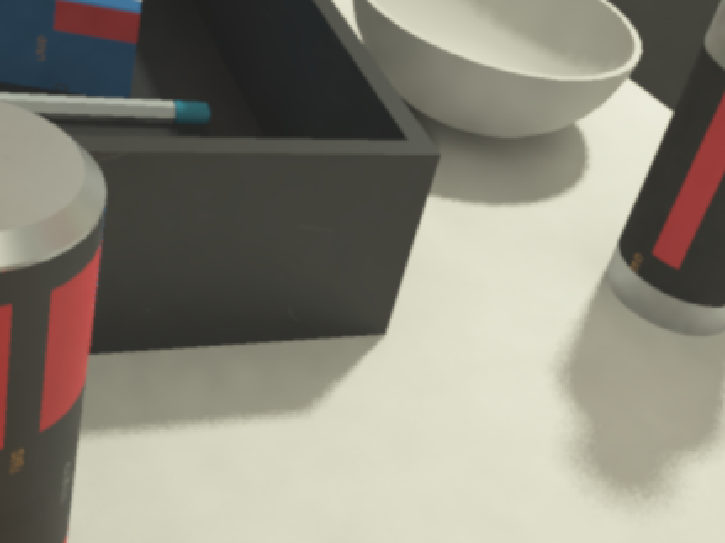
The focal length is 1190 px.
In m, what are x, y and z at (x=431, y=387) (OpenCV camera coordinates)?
(0.024, 0.039, 0.403)

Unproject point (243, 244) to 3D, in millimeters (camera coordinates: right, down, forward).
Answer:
(-37, -8, 372)

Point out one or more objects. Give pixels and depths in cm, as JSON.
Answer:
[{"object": "bowl", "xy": [488, 27], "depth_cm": 61.3}]

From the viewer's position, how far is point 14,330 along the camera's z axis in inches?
8.23

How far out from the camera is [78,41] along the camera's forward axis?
481mm

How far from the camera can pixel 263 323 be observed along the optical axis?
396mm

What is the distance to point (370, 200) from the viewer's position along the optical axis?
14.91 inches

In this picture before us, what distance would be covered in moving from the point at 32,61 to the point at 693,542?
31.1 cm

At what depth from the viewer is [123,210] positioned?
349 millimetres

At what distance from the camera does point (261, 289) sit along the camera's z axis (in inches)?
15.21

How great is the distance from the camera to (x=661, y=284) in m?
0.454

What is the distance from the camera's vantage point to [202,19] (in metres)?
0.576
